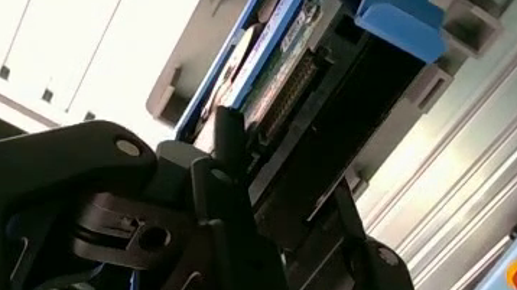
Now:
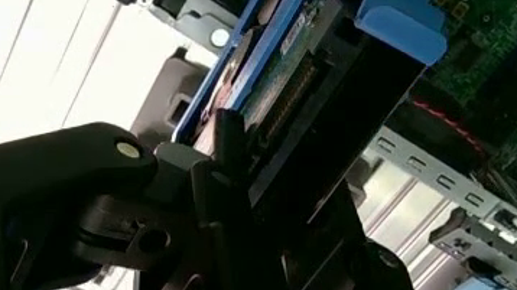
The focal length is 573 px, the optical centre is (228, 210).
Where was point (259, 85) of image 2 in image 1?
moved
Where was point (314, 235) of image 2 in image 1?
moved
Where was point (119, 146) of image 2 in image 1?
on the gripper
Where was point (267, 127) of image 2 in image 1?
moved
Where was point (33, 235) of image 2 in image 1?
on the gripper
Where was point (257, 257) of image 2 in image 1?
on the gripper
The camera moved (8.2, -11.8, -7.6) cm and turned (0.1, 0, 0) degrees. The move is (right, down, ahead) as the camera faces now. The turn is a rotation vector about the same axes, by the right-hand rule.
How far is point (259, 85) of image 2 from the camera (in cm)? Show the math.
In image 1: it moved, so can't triangulate
Depth by eye ≈ 16.4 cm
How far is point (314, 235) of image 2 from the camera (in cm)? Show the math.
In image 1: it moved, so can't triangulate
Depth by eye ≈ 13.9 cm
